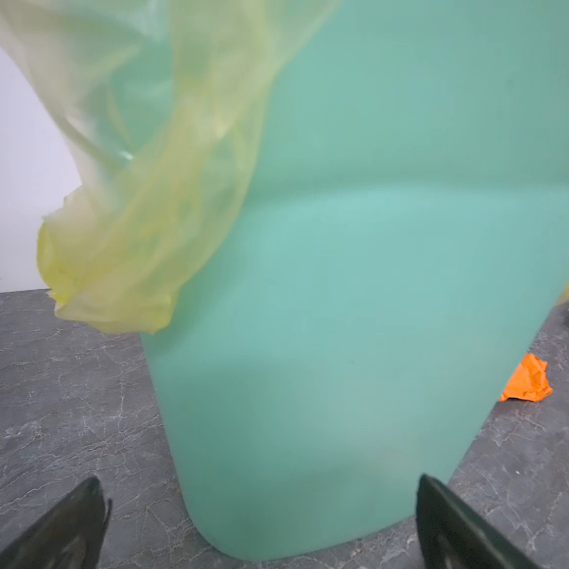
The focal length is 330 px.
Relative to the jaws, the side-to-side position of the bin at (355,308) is 29 millimetres right.
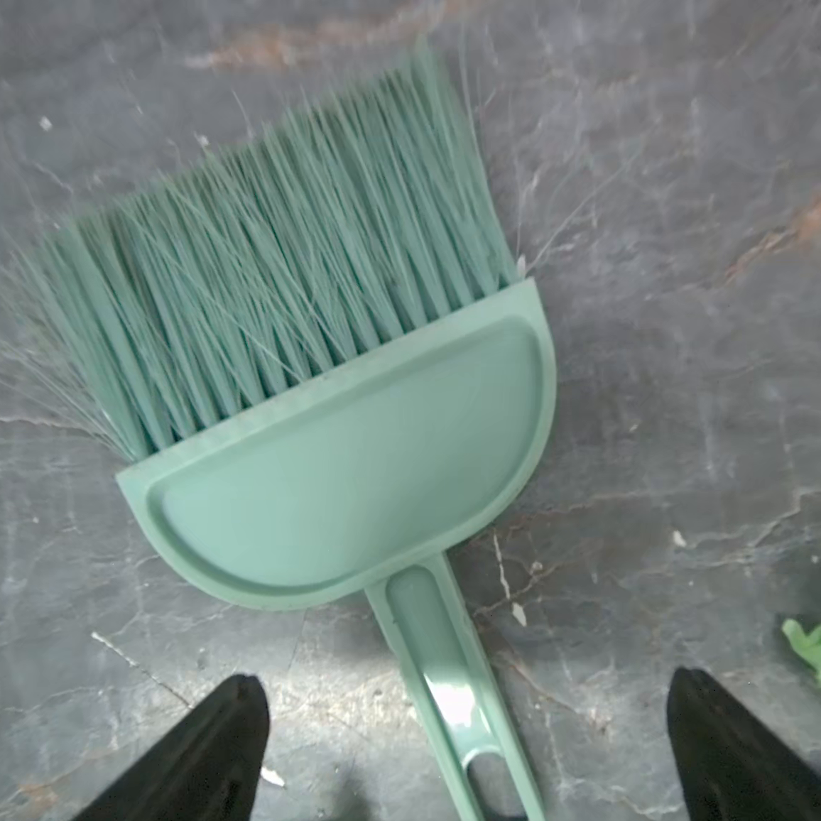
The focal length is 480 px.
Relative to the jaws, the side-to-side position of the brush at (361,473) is 27 millimetres left.
